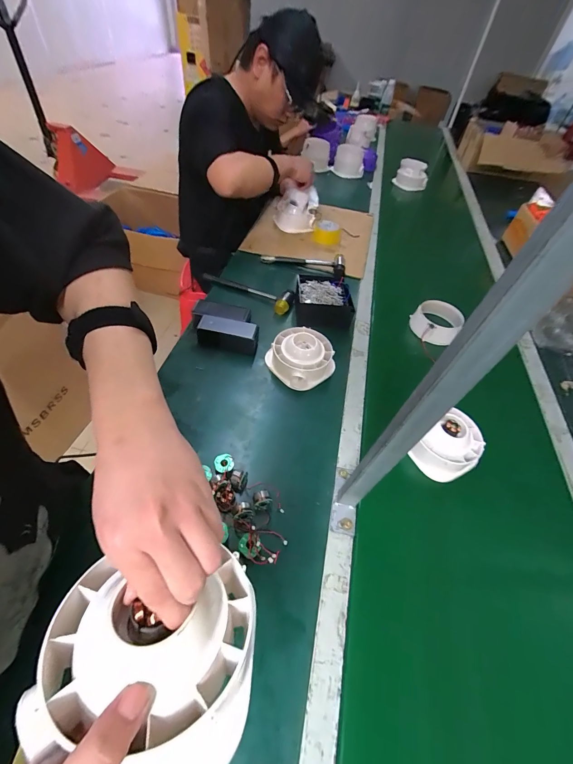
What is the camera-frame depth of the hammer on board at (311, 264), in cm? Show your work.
Edge pixels: (261, 262), (345, 261)
Real span across the view ≈ 25.2 cm
Apparent span = √((345 − 261)² + (262 − 261)²) = 84 px
Focal length ≈ 320 px
Depth = focal length × real span / apparent span = 320 × 25.2 / 84 = 96.0 cm
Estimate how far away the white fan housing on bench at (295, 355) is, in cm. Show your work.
Edge pixels: (264, 359), (333, 359)
Real span across the view ≈ 15.3 cm
Apparent span = 333 − 264 = 69 px
Depth = focal length × real span / apparent span = 320 × 15.3 / 69 = 71.0 cm
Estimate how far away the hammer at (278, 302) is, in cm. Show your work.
Edge pixels: (203, 278), (294, 296)
Real span across the view ≈ 25.0 cm
Apparent span = √((294 − 203)² + (296 − 278)²) = 93 px
Depth = focal length × real span / apparent span = 320 × 25.0 / 93 = 86.0 cm
